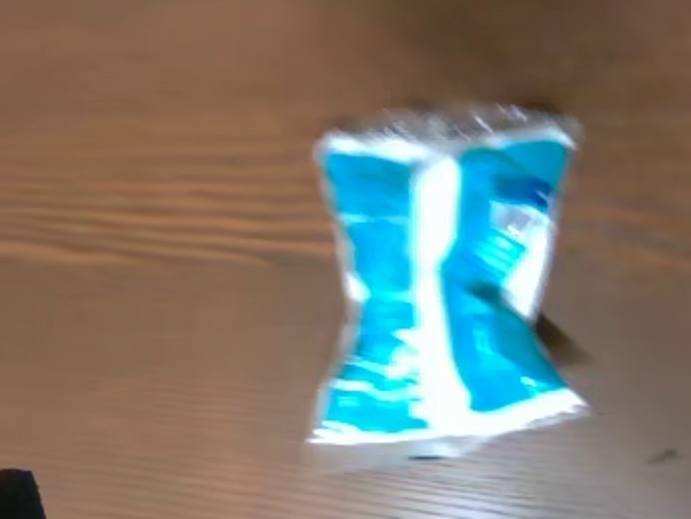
distance from camera to the spot at (x=9, y=153)	38 cm
depth of the spot at (x=689, y=517)	29 cm
estimated 3D distance, the spot at (x=49, y=427) to the spot at (x=689, y=517)	34 cm
camera depth of the spot at (x=407, y=15)	33 cm
